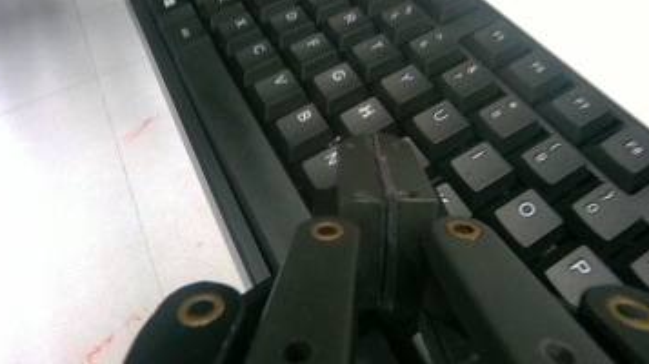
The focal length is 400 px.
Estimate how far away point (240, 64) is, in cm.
14.7
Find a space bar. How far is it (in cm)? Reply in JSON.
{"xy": [275, 212], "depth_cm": 11.6}
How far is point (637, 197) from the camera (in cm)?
11.0
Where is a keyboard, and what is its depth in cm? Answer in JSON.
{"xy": [324, 42], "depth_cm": 14.9}
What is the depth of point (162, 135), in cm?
15.5
